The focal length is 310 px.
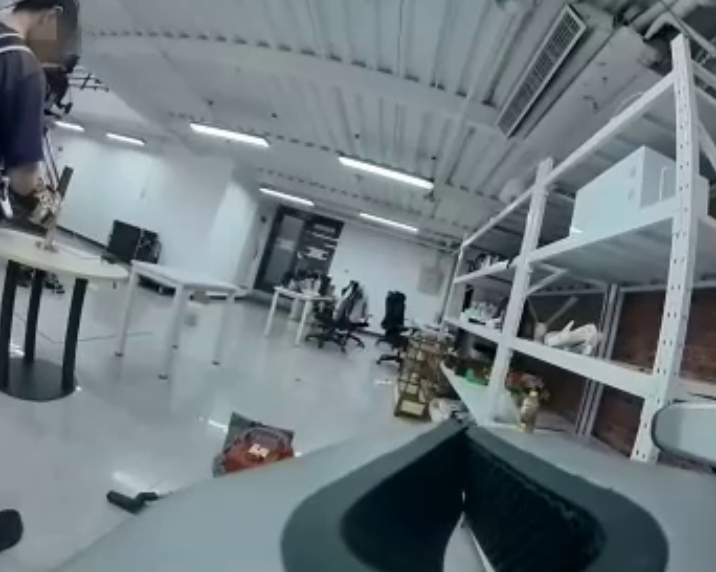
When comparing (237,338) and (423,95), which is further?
(237,338)

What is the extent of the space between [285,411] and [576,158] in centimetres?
255.2

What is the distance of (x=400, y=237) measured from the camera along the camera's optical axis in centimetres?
566.0

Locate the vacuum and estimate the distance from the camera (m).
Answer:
(256, 447), 1.097 m

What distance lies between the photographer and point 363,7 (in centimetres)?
182.6

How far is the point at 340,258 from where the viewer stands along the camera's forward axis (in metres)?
5.809

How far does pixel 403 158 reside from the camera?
4.044 metres

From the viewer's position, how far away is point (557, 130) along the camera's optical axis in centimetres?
181.6

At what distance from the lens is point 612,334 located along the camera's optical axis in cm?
128.6

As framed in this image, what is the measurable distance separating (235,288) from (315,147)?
8.528 feet

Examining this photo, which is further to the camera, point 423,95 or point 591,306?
point 423,95

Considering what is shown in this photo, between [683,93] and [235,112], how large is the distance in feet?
15.960

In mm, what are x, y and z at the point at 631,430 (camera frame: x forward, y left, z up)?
(1056, -1233, -732)

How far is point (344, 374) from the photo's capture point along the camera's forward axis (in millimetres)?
3944

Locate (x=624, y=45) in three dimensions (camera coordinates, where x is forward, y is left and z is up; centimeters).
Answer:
(91.9, -119.8, 120.7)

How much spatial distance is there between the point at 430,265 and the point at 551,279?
14.371ft

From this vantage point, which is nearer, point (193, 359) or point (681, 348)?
point (681, 348)

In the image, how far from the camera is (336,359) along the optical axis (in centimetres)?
462.0
